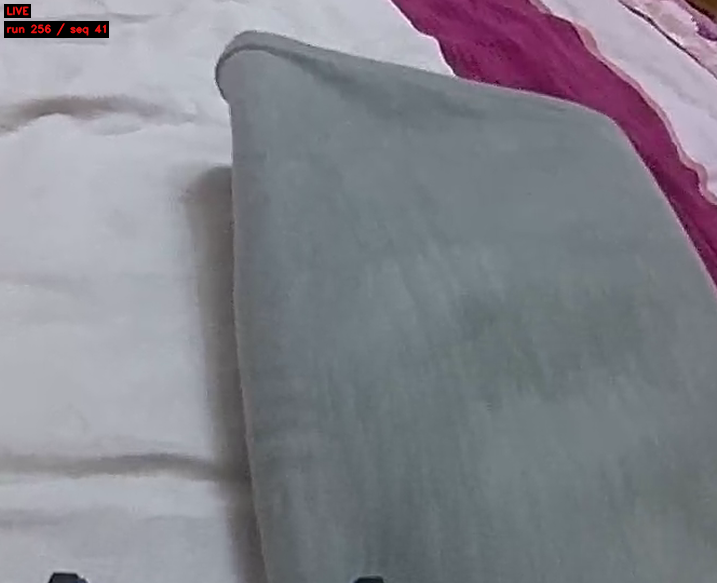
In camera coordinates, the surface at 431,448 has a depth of 5 inches.
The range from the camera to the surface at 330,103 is 8 inches.
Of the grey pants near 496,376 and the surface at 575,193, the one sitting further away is the surface at 575,193.
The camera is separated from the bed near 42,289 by 7 inches.
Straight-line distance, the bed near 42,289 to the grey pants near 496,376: 5 inches.
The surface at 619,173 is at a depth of 8 inches.
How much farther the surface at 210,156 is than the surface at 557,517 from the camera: 4 inches.
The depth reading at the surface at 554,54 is 17 inches.
